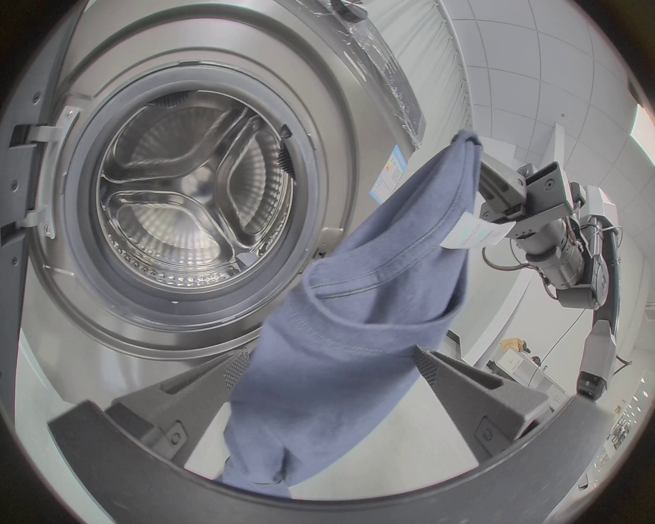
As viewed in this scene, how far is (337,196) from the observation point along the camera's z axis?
10.52 inches

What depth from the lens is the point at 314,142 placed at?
0.20 meters

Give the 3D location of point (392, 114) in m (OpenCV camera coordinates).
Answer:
(0.109, -0.247, 0.231)

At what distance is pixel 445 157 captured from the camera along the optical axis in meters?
0.10

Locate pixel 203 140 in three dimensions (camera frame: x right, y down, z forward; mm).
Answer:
(-282, -278, 302)

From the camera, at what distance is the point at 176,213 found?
0.34 metres

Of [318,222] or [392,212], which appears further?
[318,222]

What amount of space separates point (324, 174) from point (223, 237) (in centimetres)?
37.1

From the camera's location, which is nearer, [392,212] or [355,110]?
[392,212]

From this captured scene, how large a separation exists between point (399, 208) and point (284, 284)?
0.22 metres

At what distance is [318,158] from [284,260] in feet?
0.52

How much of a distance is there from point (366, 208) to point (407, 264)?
23.7 centimetres

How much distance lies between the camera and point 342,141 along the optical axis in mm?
219

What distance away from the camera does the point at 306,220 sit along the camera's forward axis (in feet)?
0.83

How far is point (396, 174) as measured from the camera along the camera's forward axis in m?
0.32

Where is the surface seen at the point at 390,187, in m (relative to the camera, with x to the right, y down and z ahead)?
(0.126, -0.149, 0.326)

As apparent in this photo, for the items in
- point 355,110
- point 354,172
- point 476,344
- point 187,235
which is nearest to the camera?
point 355,110

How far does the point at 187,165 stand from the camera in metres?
0.30

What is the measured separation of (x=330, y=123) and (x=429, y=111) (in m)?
1.61

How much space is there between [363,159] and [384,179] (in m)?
0.07

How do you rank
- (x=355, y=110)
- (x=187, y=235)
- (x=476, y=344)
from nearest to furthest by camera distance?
(x=355, y=110), (x=187, y=235), (x=476, y=344)

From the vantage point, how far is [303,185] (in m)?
0.23

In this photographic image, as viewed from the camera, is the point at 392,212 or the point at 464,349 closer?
the point at 392,212
